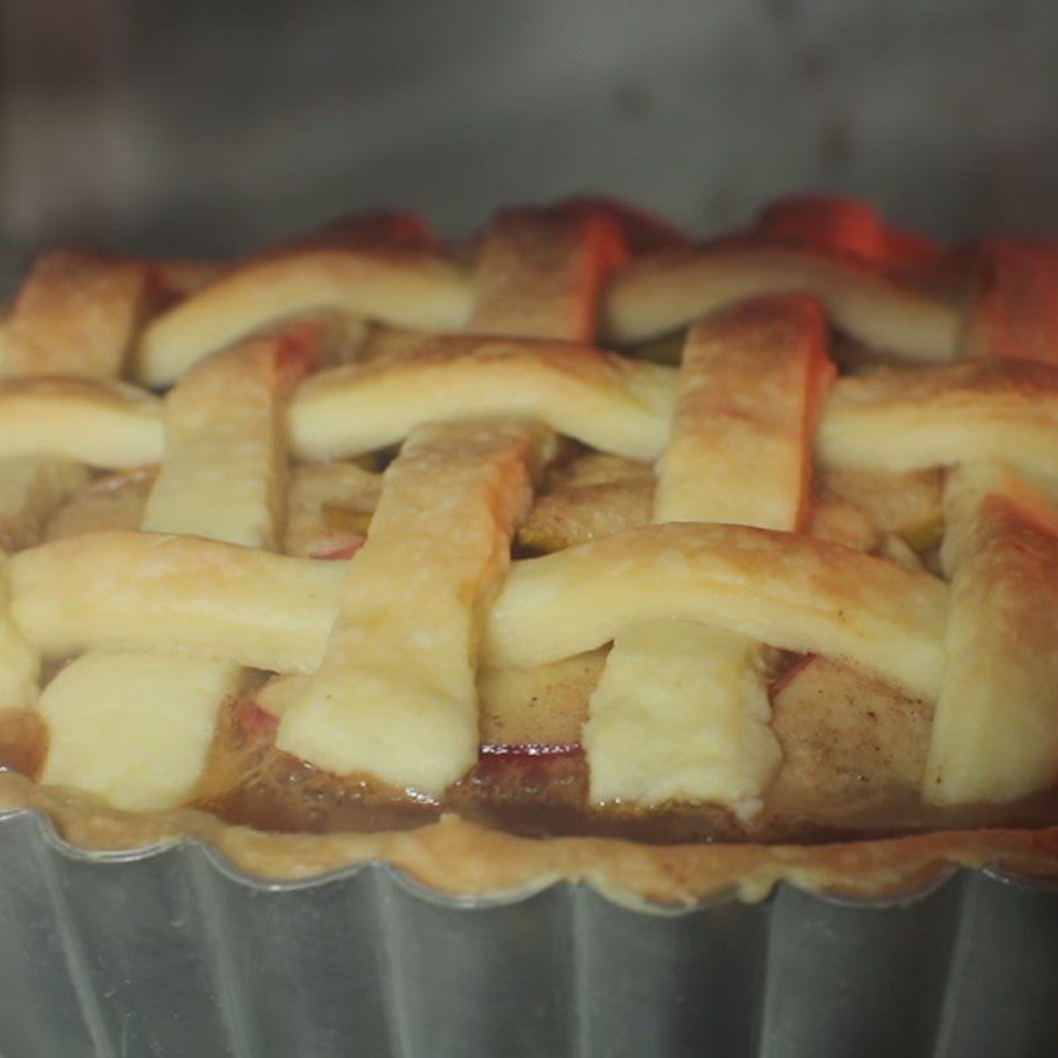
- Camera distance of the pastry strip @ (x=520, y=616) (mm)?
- 277 mm
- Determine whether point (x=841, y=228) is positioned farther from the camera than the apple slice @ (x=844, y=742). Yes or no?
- yes
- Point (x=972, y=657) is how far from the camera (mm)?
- 264 mm
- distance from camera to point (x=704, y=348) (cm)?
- 30.9 cm
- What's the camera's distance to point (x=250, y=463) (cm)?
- 29.9 cm
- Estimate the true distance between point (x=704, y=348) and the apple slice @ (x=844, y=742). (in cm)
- 6.6 cm
